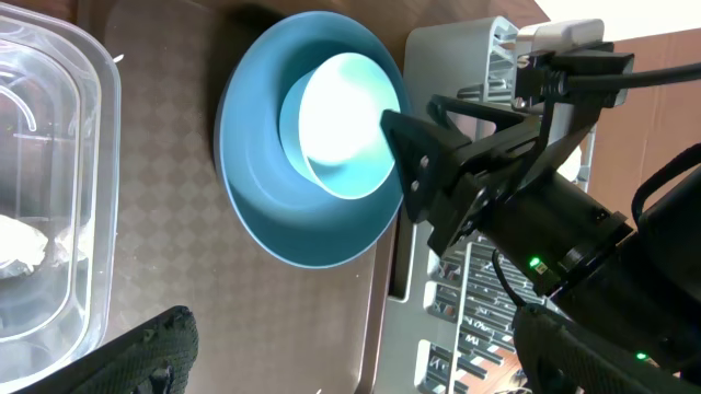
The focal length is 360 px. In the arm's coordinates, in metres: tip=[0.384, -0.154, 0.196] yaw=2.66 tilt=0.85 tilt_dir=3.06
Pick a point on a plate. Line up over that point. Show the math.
Plate: pixel (264, 208)
Going straight down, the gripper lands at: (130, 213)
Offset right in the picture ≈ 0.099 m
Offset up in the picture ≈ -0.008 m
Picture right, in the arm's axes = (cos(yaw), sin(yaw)) = (cos(2.66), sin(2.66)) = (-0.886, 0.463)
Picture up, in the arm's axes = (-sin(yaw), cos(yaw)) = (-0.463, -0.886)
Move = offset right × picture right + offset up × picture up = 0.099 × (-0.886, 0.463) + (-0.008) × (-0.463, -0.886) = (-0.084, 0.053) m
Goal = tip + move = (0.384, -0.154) + (-0.084, 0.053) = (0.300, -0.101) m
Length of the move = √((-0.084)² + 0.053²) = 0.099 m
Already lined up (within 0.02 m)? 0.099 ≥ 0.02, so no
